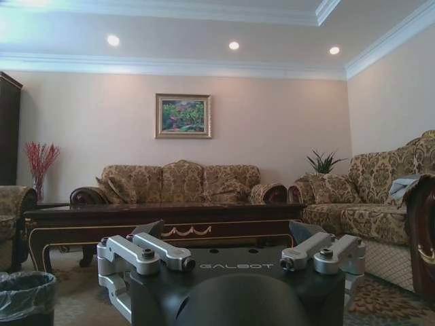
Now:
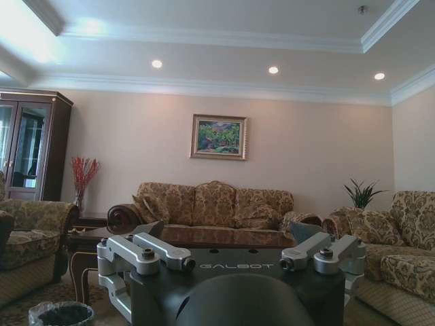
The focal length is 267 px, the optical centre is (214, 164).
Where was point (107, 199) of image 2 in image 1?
[69, 184]
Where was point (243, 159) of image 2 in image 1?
[209, 137]
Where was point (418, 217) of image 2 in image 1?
[372, 176]
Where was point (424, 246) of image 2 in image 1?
[378, 200]
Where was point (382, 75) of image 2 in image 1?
[337, 49]
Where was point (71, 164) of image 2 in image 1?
[25, 151]
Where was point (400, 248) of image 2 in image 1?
[358, 204]
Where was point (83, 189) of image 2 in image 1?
[41, 176]
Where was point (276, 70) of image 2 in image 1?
[236, 46]
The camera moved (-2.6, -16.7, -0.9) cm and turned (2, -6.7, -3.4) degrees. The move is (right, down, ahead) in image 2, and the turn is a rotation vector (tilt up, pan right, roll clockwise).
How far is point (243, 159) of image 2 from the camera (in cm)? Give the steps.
Same point in image 1: (209, 137)
Lens distortion: small
Corrected for the turn = (209, 137) rotated by (-2, 6.7, 3.4) degrees = (242, 147)
Shift in y = 147 - 159 = -12 px
Pixels from centre = 147 - 164 = -17 px
Depth = (focal length * move down - pixels from centre * move ahead) / shift = (267 * (-16.7) - (-17) * (-0.9)) / (-12) = (-4458.9 - 15.3) / (-12) = -4474.2 / (-12) = 372.8 cm
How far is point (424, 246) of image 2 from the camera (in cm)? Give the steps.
Same point in image 1: (378, 200)
Lens distortion: small
Corrected for the turn = (378, 200) rotated by (-2, 6.7, 3.4) degrees = (423, 225)
Shift in y = 225 - 246 = -21 px
Pixels from centre = 225 - 164 = 61 px
Depth = (focal length * move down - pixels from centre * move ahead) / shift = (267 * (-16.7) - 61 * (-0.9)) / (-21) = (-4458.9 - (-54.9)) / (-21) = -4404 / (-21) = 209.7 cm
